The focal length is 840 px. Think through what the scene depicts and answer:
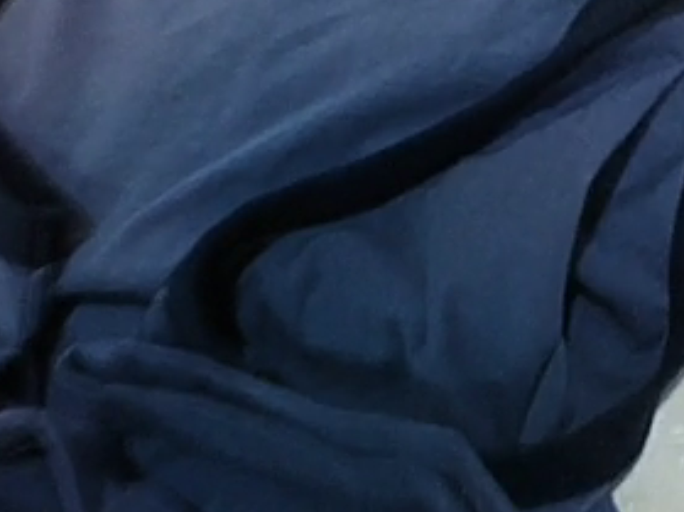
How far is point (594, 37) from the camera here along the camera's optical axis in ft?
0.684

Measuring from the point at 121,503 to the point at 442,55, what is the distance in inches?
5.76

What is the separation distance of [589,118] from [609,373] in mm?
63

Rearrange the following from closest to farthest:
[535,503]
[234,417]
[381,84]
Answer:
1. [535,503]
2. [234,417]
3. [381,84]

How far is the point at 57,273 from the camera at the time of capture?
231 mm

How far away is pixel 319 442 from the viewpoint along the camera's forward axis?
0.188 m

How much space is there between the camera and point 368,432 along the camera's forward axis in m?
0.180

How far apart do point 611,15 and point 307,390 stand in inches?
4.91

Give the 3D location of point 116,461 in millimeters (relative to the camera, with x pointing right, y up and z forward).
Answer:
(-60, -53, 212)

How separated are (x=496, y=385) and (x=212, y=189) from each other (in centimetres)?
9.6

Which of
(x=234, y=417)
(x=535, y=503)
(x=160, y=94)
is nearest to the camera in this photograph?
(x=535, y=503)

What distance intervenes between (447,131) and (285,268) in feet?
0.176

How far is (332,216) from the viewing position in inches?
8.40

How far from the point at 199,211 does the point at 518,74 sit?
92 mm

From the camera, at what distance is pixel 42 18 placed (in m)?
0.282

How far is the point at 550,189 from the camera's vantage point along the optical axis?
185mm

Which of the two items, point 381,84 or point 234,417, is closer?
point 234,417

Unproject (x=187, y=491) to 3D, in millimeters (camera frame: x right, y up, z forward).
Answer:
(-40, -59, 204)

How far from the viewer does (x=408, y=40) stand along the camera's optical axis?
0.751ft

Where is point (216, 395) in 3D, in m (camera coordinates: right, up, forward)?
(-0.030, -0.033, 0.198)

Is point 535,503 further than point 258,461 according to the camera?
No

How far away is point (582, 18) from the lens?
21.0 cm

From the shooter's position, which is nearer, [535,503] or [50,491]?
[535,503]
